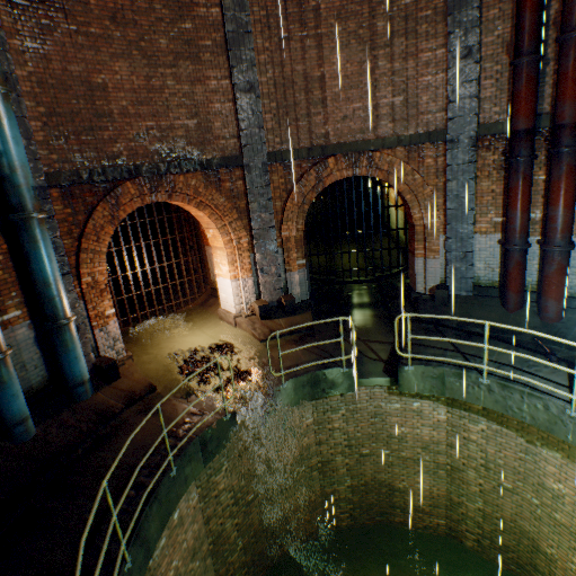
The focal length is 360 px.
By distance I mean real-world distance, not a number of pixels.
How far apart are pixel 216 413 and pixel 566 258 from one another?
27.4 ft

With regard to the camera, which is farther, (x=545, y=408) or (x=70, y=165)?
(x=70, y=165)

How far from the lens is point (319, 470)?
31.3 feet

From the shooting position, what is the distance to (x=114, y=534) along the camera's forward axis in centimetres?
501

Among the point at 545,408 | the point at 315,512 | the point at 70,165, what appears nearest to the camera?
the point at 545,408

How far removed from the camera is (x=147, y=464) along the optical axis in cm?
613

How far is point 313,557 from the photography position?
10242 mm

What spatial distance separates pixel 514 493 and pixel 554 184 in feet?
22.1

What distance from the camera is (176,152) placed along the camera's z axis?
8.98 meters

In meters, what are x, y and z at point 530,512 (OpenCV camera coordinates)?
(5.08, 4.68, 8.06)

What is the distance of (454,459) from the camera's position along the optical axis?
8.87 meters

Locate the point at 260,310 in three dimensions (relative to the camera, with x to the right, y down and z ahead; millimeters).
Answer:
(-799, 624, 10542)

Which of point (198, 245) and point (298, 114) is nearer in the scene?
point (298, 114)

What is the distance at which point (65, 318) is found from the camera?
7126 millimetres

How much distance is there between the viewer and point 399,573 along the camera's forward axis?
35.2 ft

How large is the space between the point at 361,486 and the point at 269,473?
267cm

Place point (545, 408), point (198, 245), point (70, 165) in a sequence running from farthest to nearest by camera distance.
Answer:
point (198, 245) > point (70, 165) > point (545, 408)

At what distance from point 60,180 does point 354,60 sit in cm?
782

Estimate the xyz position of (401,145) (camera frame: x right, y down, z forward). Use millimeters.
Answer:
(3086, -3885, 9676)

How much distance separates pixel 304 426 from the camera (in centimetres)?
898

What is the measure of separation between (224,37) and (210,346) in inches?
325

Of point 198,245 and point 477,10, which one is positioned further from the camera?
point 198,245

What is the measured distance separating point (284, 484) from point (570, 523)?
18.9ft
